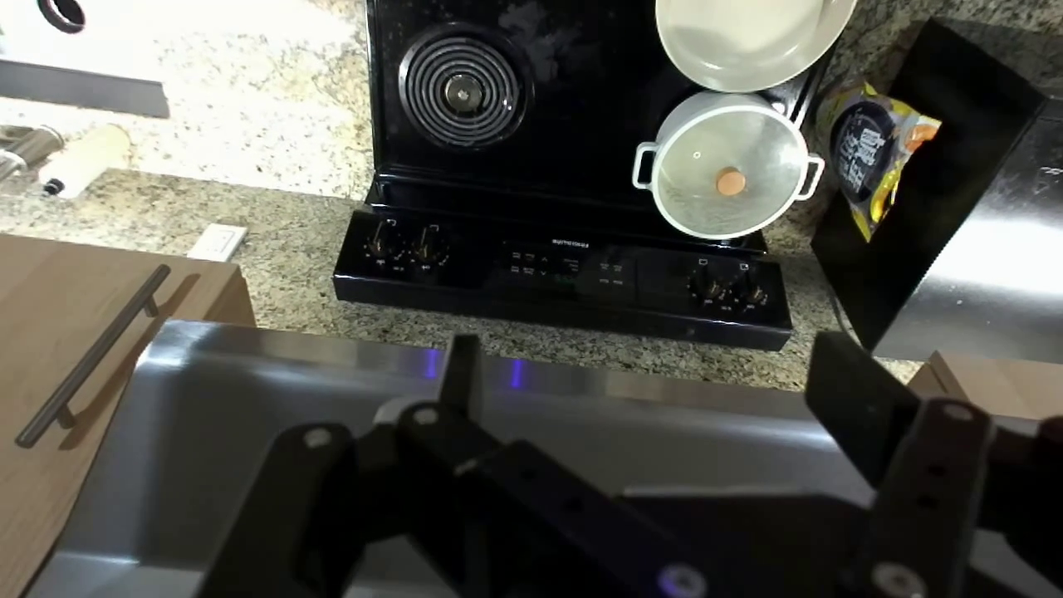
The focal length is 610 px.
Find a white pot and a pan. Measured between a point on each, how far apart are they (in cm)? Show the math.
White pot: at (722, 105), depth ≈ 93.1 cm
Pan: at (747, 36), depth ≈ 94.2 cm
Offset in the image plane ≈ 11.6 cm
Depth offset = 94.2 − 93.1 = 1.1 cm
Straight-line distance = √(offset in the image plane² + depth offset²) = √(11.6² + 1.1²) = 11.7 cm
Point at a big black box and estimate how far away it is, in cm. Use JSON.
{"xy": [922, 215], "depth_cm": 93.0}
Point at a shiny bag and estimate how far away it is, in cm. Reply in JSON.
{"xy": [868, 159], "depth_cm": 92.2}
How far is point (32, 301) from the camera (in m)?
0.557
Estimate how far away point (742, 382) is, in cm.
100.5
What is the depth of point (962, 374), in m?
0.636
